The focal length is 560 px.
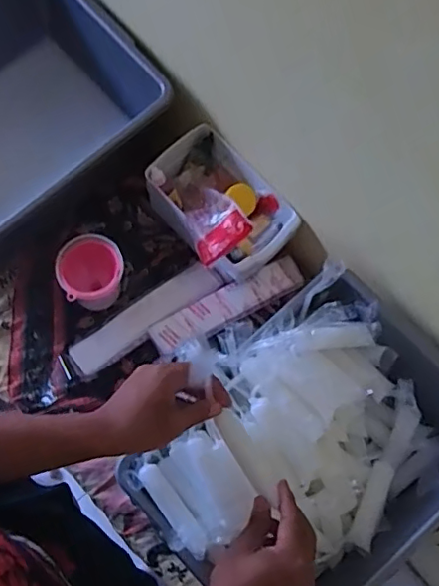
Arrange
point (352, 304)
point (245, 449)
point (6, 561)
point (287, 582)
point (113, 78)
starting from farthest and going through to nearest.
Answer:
point (113, 78)
point (352, 304)
point (245, 449)
point (287, 582)
point (6, 561)

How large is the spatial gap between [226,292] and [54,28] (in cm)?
47.4

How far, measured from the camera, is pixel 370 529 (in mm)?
661

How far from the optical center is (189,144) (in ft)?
2.674

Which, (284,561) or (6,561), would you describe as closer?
(6,561)

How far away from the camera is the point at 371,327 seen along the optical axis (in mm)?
695

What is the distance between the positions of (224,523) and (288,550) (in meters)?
0.113

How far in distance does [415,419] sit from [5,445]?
0.502 metres

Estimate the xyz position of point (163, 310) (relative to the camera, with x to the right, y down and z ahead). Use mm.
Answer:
(-81, 29, 781)

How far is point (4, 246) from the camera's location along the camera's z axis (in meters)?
0.792

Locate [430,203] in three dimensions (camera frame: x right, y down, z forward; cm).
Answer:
(25.5, -10.0, 76.2)

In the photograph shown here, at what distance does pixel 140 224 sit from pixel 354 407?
39.9 cm

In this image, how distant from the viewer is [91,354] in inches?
30.02

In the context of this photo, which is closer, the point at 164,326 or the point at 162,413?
the point at 162,413

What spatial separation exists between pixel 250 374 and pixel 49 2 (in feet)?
2.019

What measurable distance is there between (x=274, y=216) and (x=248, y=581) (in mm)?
491

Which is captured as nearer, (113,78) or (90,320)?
(90,320)

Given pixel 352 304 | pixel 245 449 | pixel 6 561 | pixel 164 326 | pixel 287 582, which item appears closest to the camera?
pixel 6 561

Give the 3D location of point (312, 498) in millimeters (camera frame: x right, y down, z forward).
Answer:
(104, 233, 611)

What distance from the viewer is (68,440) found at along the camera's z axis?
1.543 feet

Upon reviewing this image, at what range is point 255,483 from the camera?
62.2cm

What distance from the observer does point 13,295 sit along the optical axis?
2.566ft

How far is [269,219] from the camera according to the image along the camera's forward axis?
812mm
